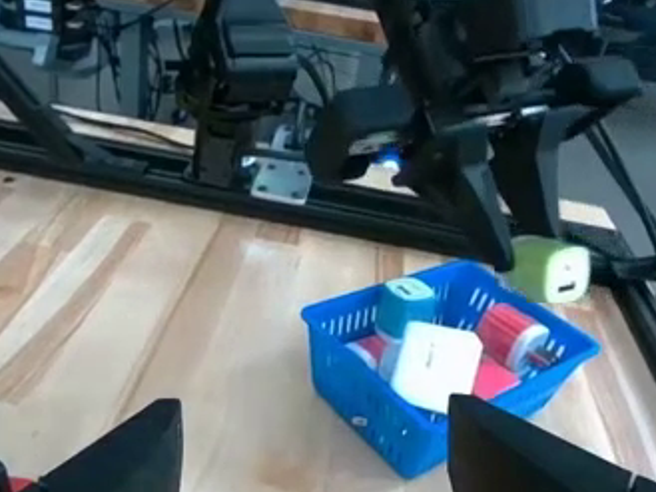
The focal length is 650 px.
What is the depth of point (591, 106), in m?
0.35
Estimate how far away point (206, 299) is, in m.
0.48
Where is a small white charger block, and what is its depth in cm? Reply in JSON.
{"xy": [441, 353], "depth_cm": 34.5}
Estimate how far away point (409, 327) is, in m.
0.36
